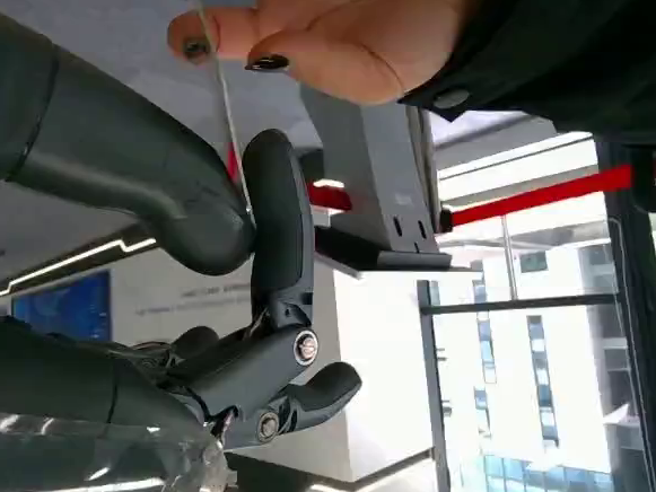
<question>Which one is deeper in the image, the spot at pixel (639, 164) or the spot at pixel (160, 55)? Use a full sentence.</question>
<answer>Ranking the spot at pixel (160, 55) and the spot at pixel (639, 164) by depth, the farther comes out as the spot at pixel (160, 55).</answer>
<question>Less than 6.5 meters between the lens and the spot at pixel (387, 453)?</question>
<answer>yes</answer>
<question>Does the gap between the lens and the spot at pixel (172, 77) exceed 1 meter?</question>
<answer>yes</answer>
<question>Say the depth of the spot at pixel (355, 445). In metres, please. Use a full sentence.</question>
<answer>The spot at pixel (355, 445) has a depth from the camera of 3.10 meters.</answer>
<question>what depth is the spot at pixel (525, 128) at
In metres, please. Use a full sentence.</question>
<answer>The distance between the lens and the spot at pixel (525, 128) is 3.23 meters.</answer>
